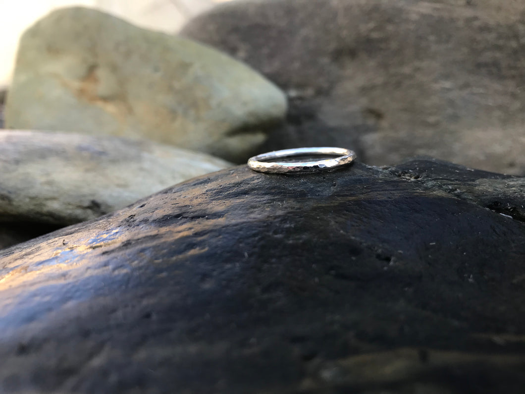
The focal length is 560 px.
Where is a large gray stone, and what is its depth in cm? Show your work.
Position in the image: (137, 85)
Opposite edges: (16, 64), (282, 114)
Apparent size = √((282 - 16)² + (114 - 64)²) = 271 px
Real size ≈ 9.4 cm
Depth = focal length × real size / apparent size = 560 × 9.4 / 271 = 19.4 cm
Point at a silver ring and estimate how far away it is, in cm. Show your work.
Position in the image: (301, 166)
Opposite edges: (247, 164), (355, 156)
Apparent size = √((355 - 247)² + (164 - 156)²) = 108 px
Real size ≈ 2.0 cm
Depth = focal length × real size / apparent size = 560 × 2.0 / 108 = 10.4 cm
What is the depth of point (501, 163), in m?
0.16
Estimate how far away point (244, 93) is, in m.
0.18
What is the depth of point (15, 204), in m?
0.12
